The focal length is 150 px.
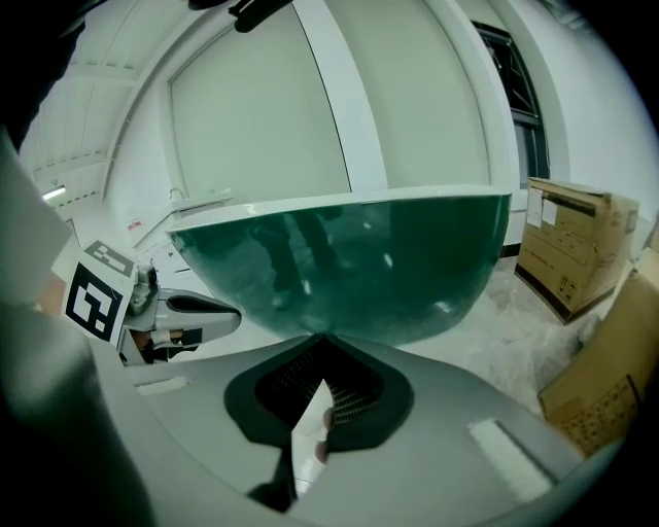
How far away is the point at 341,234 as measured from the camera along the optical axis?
0.268 m

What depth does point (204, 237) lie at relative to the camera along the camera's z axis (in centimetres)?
27.4

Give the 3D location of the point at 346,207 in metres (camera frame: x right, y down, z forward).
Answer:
(0.029, -0.085, 0.246)

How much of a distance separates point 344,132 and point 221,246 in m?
0.818

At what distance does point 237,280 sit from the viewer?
1.122ft

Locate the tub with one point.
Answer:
[350, 269]

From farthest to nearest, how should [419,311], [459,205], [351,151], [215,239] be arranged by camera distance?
[351,151], [419,311], [215,239], [459,205]

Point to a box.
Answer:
(571, 247)

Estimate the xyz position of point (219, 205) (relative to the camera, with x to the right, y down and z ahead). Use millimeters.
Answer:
(-702, -351, 856)

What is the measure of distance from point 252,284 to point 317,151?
91.5 centimetres

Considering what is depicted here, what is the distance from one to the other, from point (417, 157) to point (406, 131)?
6.92 inches

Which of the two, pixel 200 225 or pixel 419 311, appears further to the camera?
pixel 419 311

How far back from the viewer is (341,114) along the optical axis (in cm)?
64.4

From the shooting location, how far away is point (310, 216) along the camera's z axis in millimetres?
254

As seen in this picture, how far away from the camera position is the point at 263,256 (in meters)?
0.303

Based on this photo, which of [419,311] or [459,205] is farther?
[419,311]

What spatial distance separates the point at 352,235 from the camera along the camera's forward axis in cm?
26.9

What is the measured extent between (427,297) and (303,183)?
3.180 feet

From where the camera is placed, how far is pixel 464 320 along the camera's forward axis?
49.9 cm
